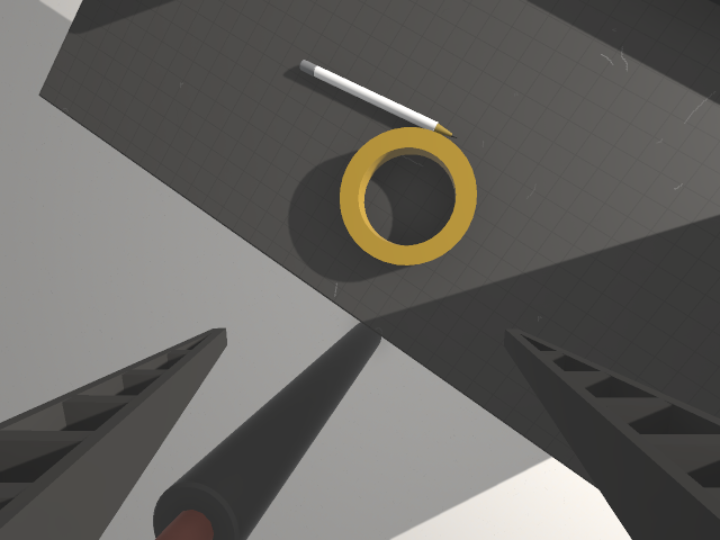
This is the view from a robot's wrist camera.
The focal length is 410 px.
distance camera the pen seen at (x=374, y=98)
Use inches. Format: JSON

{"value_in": 13.3}

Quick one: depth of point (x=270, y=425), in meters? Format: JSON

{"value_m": 0.509}

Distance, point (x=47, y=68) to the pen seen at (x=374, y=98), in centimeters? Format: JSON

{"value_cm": 159.0}

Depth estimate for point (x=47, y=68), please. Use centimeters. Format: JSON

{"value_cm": 138.7}

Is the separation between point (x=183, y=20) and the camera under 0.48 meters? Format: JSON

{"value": true}

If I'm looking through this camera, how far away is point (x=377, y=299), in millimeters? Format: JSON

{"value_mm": 354}

